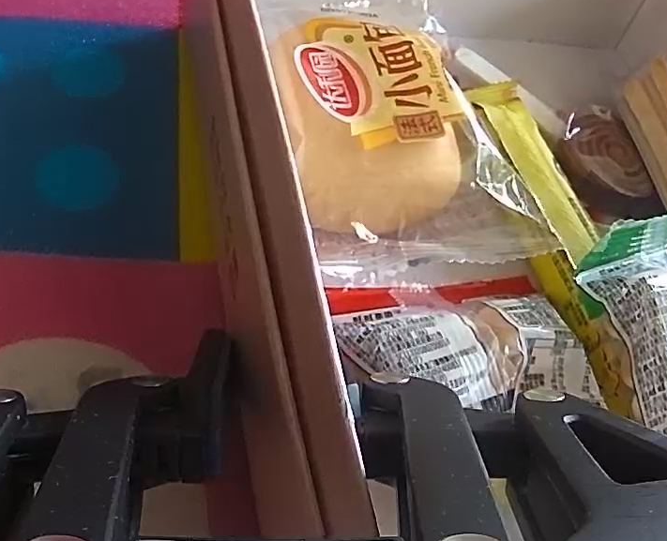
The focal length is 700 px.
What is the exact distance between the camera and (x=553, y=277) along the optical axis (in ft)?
0.648

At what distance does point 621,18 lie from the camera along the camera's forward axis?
270 mm

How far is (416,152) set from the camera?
7.22 inches

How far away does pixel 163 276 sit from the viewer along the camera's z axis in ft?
0.588

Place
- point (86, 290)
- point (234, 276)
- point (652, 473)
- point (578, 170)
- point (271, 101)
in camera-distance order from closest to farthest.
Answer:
point (652, 473) < point (271, 101) < point (234, 276) < point (86, 290) < point (578, 170)

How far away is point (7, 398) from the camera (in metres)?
0.088

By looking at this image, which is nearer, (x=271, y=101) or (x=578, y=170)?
(x=271, y=101)

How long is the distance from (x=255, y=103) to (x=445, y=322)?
2.87 inches

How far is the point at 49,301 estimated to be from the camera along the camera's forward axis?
16.7 cm

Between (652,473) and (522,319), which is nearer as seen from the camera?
(652,473)

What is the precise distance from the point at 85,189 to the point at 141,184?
0.052ft

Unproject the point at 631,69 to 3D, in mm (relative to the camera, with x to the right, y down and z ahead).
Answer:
(131, -83, 277)

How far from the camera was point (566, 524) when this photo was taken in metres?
0.074

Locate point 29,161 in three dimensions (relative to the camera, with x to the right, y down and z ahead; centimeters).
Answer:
(-8.7, -3.0, 18.8)

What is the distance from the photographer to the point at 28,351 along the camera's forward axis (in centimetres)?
15.8

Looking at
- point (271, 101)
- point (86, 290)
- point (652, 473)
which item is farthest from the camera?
point (86, 290)

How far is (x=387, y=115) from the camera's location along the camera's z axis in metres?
0.184

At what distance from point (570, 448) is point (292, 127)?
12.0 cm

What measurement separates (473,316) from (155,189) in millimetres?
94

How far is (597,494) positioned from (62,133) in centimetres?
17.8

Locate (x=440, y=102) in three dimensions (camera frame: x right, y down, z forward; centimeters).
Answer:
(3.0, -4.6, 18.9)

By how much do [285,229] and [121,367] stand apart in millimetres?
69

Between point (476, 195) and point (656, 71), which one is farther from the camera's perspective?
point (656, 71)
